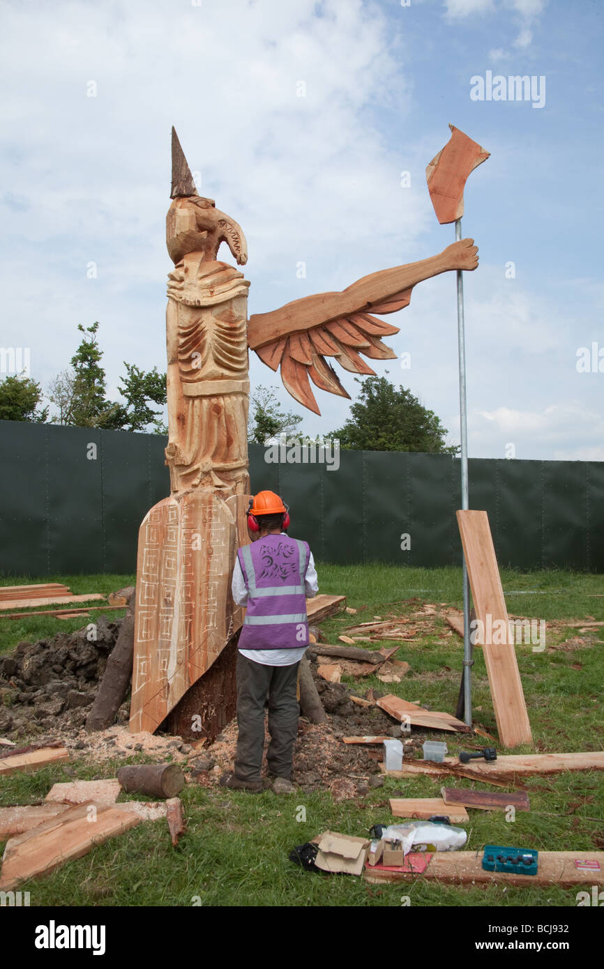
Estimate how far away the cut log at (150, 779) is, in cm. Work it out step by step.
Edge pixels: (118, 782), (185, 780)
True size parallel to the image plane ≈ 34.3 cm
Apparent size = √((185 − 118)² + (782 − 780)²) = 67 px
Focal length ≈ 700 px
Distance = focal length × true size ÷ apparent size = 700 × 34.3 ÷ 67 = 358.4 cm
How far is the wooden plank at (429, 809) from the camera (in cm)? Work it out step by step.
Edge pixels: (389, 805), (467, 813)
True size parallel to the image plane ≈ 39.2 cm
Apparent size = √((467 − 389)² + (813 − 805)²) = 78 px
Distance = focal length × true size ÷ apparent size = 700 × 39.2 ÷ 78 = 351.8 cm
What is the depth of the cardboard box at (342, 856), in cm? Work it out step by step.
Edge pixels: (317, 847), (366, 857)
True size parallel to the image plane ≈ 21.1 cm
Apparent size = √((366 − 317)² + (857 − 847)²) = 50 px
Distance = focal length × true size ÷ apparent size = 700 × 21.1 ÷ 50 = 295.4 cm
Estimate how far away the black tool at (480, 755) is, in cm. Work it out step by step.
Edge pixels: (458, 757), (497, 754)
True size parallel to the image plane ≈ 22.5 cm
Apparent size = √((497 − 458)² + (757 − 754)²) = 39 px
Distance = focal length × true size ÷ apparent size = 700 × 22.5 ÷ 39 = 403.8 cm
